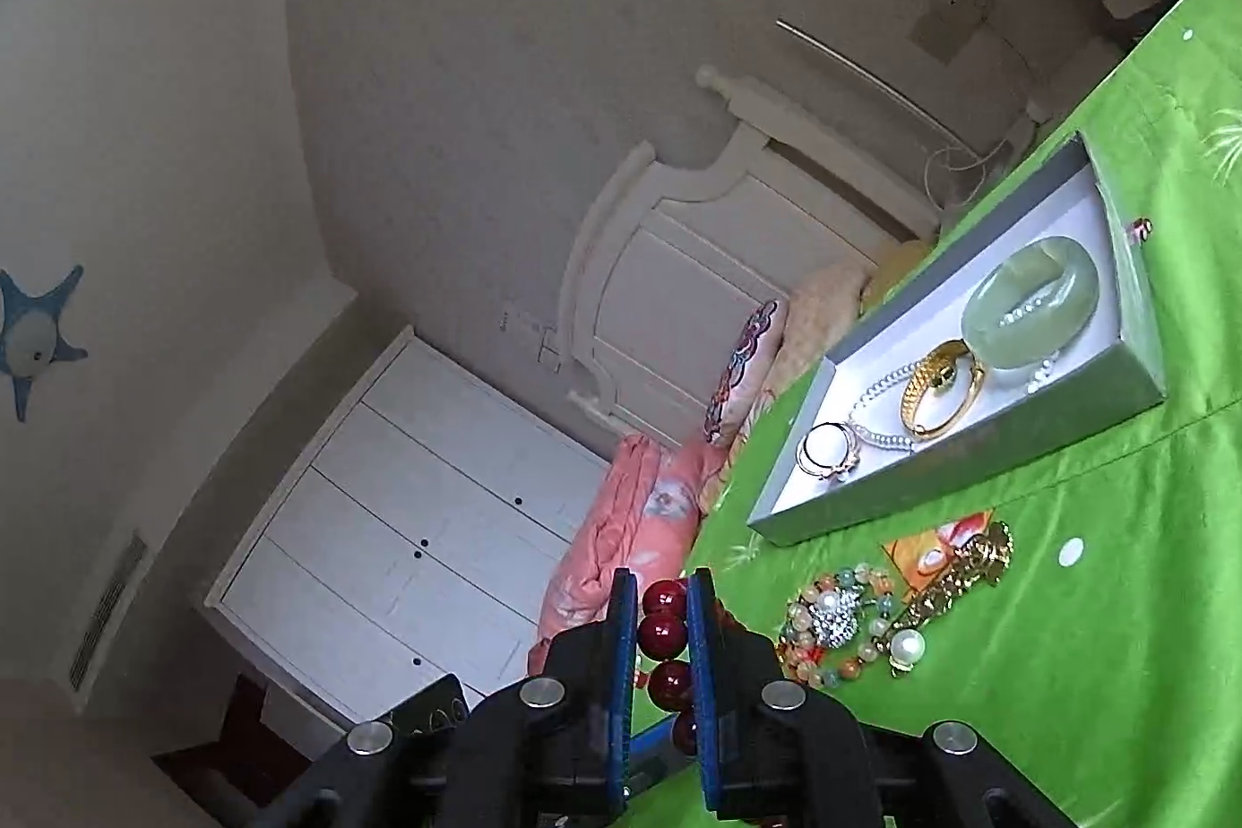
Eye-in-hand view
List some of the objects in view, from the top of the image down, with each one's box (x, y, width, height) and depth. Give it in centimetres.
white wooden headboard: [558, 65, 381, 379]; 145.1 cm
gray box: [748, 134, 417, 412]; 13.1 cm
green jade bangle: [962, 236, 138, 134]; 21.8 cm
patterned pillow: [703, 300, 85, 146]; 116.1 cm
white wardrobe: [206, 331, 401, 390]; 228.0 cm
gold bracelet: [901, 340, 85, 100]; 28.6 cm
pink folded blanket: [528, 435, 196, 240]; 138.2 cm
gold bracelet: [875, 519, 138, 159]; 18.2 cm

